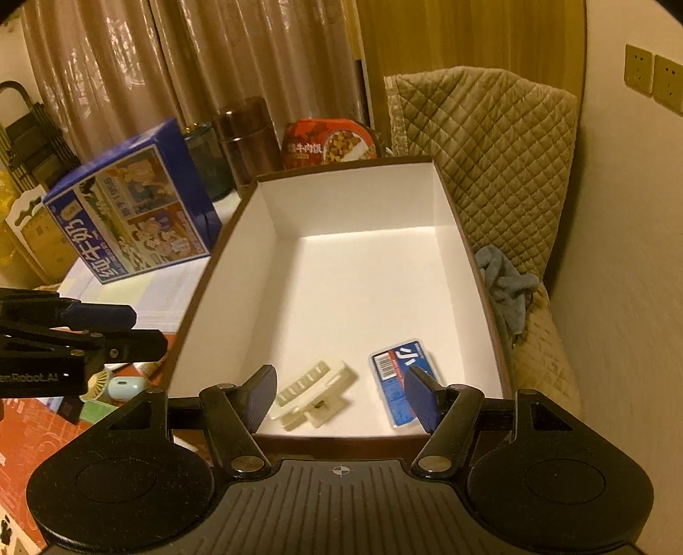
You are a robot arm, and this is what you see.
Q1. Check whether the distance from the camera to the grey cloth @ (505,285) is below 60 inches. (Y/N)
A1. Y.

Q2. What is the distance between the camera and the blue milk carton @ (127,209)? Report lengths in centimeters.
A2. I'd estimate 41.0 centimeters.

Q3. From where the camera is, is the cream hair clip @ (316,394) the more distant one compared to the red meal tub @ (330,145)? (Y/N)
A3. N.

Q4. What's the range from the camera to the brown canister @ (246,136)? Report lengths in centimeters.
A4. 51.1 centimeters, roughly.

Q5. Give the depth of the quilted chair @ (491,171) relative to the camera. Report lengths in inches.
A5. Around 22.6 inches.

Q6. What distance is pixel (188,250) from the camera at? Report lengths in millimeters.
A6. Maybe 490 millimeters.

